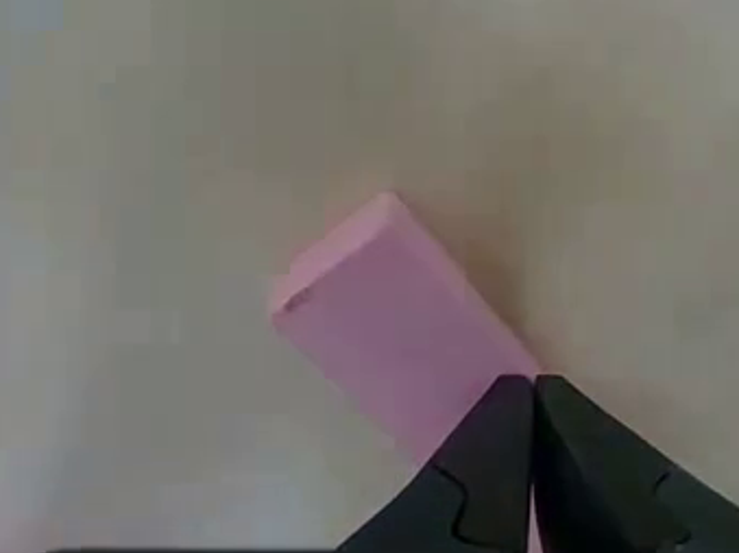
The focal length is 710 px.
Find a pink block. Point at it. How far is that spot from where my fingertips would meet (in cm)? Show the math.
Where the fingertips would meet: at (534, 412), depth ≈ 11.0 cm
Pink block: at (380, 308), depth ≈ 10.6 cm
Ahead = object depth - fingertip depth = 10.6 - 11.0 = -0.4 cm
Right of the fingertips ≈ -2.3 cm
Down from the fingertips ≈ -1.6 cm
Straight-line distance = sqrt(ahead^2 + right^2 + down^2) = sqrt((-0.4)^2 + (-2.3)^2 + (-1.6)^2) = 2.8 cm
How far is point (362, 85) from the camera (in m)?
0.095
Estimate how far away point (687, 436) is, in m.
0.130
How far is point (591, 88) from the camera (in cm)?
9.9
